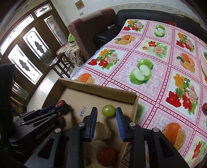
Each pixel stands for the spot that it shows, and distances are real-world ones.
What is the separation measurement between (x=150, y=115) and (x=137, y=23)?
381mm

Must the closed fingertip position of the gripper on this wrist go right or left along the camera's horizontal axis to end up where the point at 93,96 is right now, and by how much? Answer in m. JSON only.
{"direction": "left", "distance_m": 0.027}

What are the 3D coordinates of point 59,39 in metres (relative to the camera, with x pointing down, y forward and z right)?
(-1.832, 2.145, -1.689)

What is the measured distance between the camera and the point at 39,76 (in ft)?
6.981

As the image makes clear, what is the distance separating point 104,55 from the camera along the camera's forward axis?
25.0 cm

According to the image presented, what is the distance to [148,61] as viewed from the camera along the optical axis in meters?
0.183

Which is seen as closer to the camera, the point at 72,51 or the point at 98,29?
the point at 98,29

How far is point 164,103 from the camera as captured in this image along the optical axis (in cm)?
12.3

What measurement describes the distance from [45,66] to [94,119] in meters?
3.096

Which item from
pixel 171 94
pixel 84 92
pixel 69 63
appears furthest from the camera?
pixel 69 63

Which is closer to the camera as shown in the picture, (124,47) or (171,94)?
(171,94)

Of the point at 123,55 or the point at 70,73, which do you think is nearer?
the point at 123,55

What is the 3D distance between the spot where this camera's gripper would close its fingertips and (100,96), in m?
0.046

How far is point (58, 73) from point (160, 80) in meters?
1.839

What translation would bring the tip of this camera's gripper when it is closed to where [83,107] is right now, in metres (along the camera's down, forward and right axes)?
(0.003, 0.037, -0.048)

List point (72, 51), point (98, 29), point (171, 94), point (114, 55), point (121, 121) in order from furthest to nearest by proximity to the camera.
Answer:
point (72, 51), point (98, 29), point (114, 55), point (171, 94), point (121, 121)

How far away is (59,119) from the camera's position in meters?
0.147

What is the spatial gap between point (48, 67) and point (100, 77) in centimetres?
303.4

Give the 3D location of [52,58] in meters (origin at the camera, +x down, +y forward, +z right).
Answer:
(-1.104, 2.295, -1.936)

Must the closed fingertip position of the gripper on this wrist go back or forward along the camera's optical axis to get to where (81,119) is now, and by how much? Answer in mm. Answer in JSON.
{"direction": "forward", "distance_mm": 22}

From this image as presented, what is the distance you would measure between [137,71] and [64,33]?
129.17 inches

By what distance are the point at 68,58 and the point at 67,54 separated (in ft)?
0.419

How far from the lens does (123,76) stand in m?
0.186

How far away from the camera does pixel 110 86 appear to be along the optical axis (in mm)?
183

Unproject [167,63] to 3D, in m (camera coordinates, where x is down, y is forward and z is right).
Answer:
(-0.069, 0.160, 0.170)

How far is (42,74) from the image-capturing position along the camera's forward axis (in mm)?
2188

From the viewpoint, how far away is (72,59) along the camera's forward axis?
1626mm
